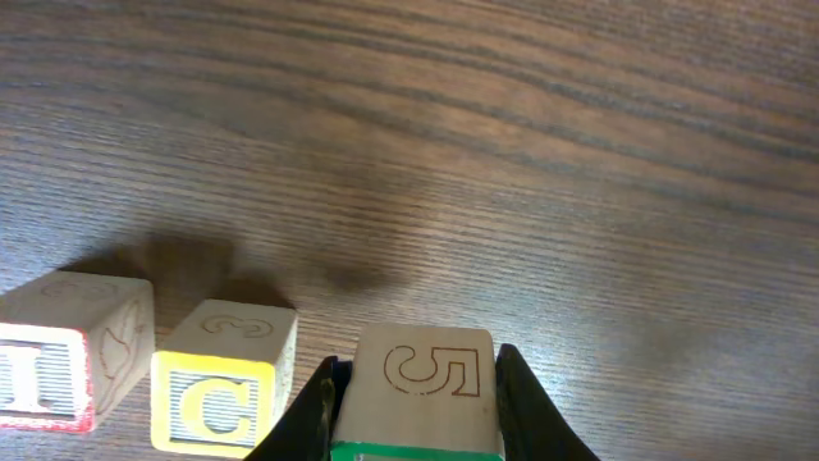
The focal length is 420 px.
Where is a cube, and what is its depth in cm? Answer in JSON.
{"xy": [74, 315], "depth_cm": 10.2}
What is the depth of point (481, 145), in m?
0.12
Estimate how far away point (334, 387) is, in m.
0.08
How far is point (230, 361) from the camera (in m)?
0.10
